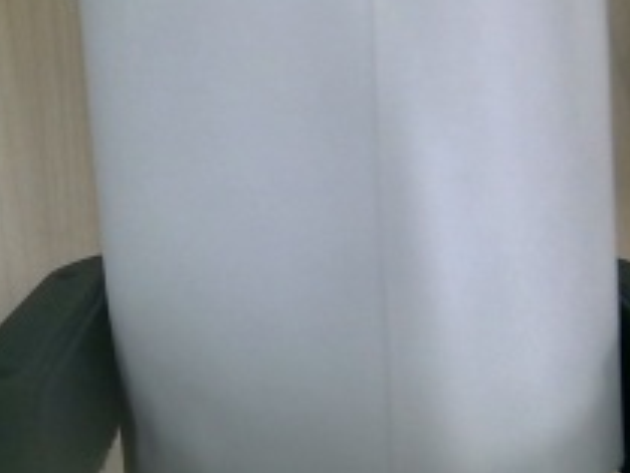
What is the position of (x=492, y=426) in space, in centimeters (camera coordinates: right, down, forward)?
(1.8, 2.0, 6.8)

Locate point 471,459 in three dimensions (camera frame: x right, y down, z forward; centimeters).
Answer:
(1.6, 2.3, 6.7)

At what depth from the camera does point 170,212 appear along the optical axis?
0.07 meters

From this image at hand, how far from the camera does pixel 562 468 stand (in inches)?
2.82

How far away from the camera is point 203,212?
0.222 ft

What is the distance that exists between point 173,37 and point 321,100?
17 millimetres

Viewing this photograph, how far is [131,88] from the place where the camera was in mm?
70

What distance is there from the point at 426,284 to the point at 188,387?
2.8 cm

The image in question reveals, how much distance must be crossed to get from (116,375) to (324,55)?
0.05m

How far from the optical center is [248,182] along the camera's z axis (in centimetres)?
6.6

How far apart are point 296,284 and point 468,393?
0.02 meters

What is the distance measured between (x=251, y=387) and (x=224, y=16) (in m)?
0.04

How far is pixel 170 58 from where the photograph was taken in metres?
0.07

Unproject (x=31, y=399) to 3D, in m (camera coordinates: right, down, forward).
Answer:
(-0.029, 0.016, 0.064)

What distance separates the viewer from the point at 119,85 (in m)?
0.07

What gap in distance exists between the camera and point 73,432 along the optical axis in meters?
0.07

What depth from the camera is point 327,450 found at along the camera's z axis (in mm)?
66
